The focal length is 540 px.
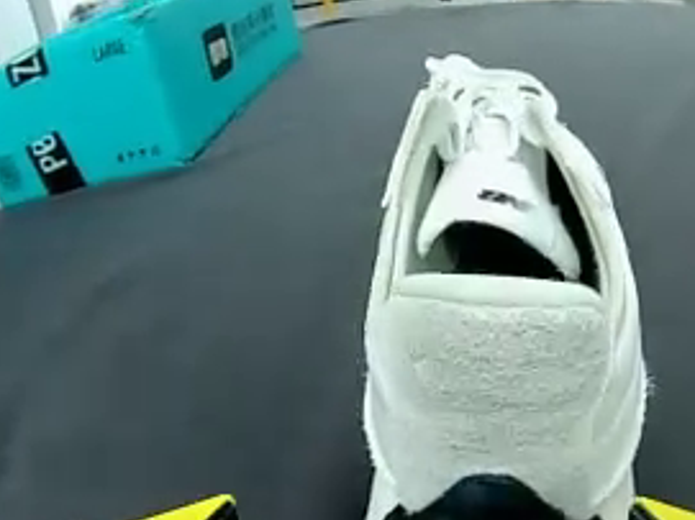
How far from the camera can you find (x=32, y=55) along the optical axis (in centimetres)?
43.6

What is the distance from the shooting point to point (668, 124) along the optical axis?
38.0 centimetres

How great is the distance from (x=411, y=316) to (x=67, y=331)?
29.6cm

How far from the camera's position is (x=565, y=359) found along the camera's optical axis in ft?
0.308

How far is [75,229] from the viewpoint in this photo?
443 mm

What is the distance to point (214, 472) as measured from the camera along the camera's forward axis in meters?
0.211

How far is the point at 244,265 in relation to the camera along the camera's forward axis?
32.9 cm

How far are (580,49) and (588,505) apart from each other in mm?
604

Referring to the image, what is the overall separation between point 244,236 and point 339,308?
0.110 m

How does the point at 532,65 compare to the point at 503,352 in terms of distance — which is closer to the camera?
the point at 503,352

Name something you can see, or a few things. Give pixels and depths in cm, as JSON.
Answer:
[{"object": "tongue", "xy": [498, 188], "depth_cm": 19.1}]

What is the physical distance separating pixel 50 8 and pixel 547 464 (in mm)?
3736

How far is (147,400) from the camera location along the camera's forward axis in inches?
9.96

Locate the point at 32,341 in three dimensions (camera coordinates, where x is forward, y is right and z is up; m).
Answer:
(0.321, -0.217, -0.050)

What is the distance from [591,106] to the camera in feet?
1.399

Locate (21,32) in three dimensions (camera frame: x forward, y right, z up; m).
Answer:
(2.715, -2.075, 1.426)

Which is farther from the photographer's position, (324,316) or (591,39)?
(591,39)

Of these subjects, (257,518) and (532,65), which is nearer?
(257,518)
